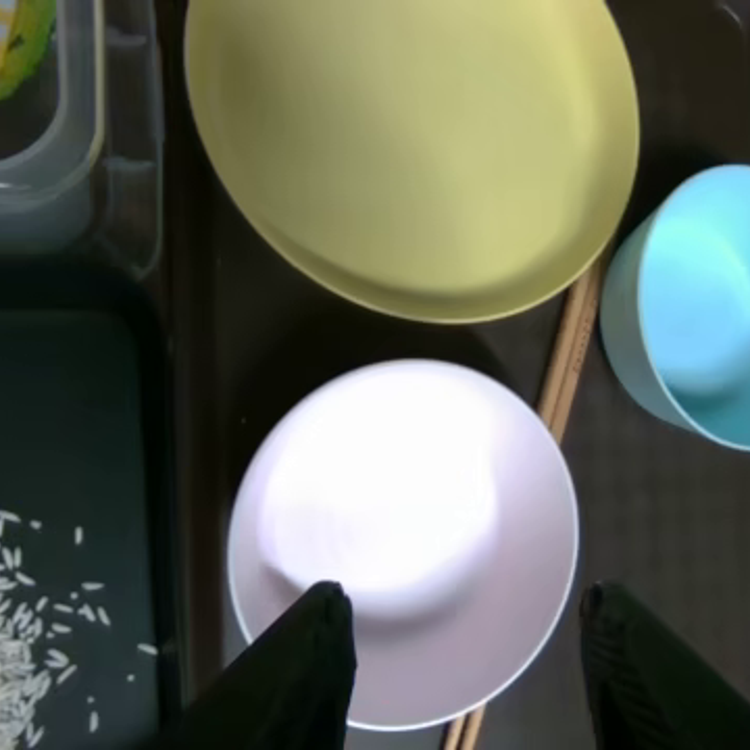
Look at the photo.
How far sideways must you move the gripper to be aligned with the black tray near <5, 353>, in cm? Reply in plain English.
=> The left/right gap between the gripper fingers and the black tray near <5, 353> measures 14.9 cm to the left.
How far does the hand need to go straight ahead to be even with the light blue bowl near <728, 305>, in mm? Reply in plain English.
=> The light blue bowl near <728, 305> lies ahead of the gripper tips, along the gripper axis, by 242 mm.
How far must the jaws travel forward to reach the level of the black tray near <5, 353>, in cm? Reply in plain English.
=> The black tray near <5, 353> lies ahead of the gripper tips, along the gripper axis, by 13.0 cm.
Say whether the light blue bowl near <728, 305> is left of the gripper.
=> no
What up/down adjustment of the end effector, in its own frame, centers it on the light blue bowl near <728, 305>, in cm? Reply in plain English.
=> The gripper's vertical error to the light blue bowl near <728, 305>, expressed in its own frame, is 4.2 cm down.
